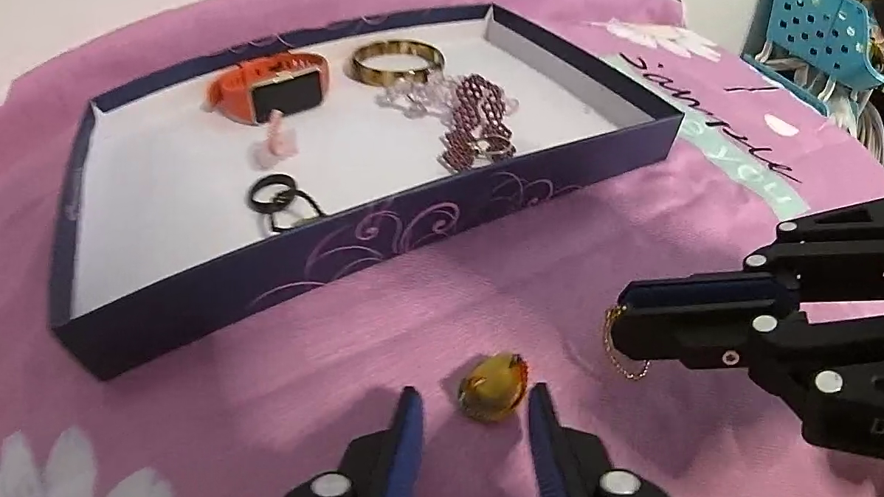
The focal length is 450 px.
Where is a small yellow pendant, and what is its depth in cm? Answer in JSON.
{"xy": [491, 391], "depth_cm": 12.8}
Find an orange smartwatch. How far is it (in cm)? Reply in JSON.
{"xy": [282, 82], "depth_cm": 20.7}
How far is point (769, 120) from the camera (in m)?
0.316
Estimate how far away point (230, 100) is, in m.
0.209
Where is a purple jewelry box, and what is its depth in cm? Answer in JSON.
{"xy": [114, 331], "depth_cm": 10.9}
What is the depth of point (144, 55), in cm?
24.5
